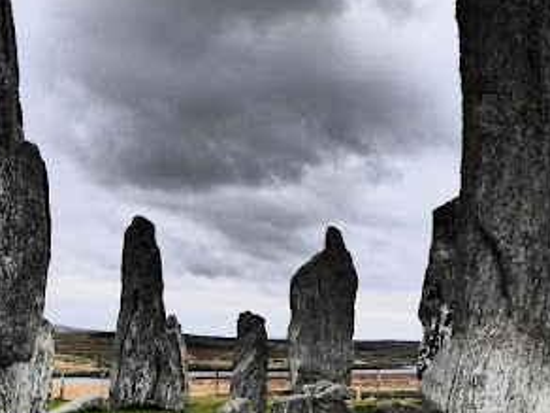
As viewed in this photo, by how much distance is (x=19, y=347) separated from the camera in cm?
924

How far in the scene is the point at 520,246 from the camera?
19.2 meters

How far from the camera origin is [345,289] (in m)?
34.3

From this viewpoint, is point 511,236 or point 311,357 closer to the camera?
point 511,236

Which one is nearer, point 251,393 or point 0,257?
point 0,257

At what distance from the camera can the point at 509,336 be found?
752 inches

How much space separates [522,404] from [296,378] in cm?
1576

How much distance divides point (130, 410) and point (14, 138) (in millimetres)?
20000

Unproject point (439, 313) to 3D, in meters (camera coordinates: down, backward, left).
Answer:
(2.86, -23.11, -4.37)

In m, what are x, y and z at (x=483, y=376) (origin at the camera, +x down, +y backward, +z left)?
(3.68, -18.86, -4.51)

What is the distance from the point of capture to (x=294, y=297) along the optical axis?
34.3 m

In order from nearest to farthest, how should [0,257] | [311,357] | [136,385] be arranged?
[0,257]
[136,385]
[311,357]

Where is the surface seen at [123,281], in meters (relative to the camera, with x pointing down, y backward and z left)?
(2.55, -29.37, 5.12)

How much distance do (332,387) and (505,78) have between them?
38.6 feet

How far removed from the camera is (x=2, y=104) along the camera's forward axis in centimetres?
925

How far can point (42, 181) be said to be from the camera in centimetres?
983

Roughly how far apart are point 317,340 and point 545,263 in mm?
15646

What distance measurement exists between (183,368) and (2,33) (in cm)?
2117

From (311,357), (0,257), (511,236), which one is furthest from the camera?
(311,357)

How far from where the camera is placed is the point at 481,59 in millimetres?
20055

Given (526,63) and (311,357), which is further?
(311,357)

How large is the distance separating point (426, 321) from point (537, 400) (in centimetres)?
884

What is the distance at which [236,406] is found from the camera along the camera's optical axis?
2784 cm
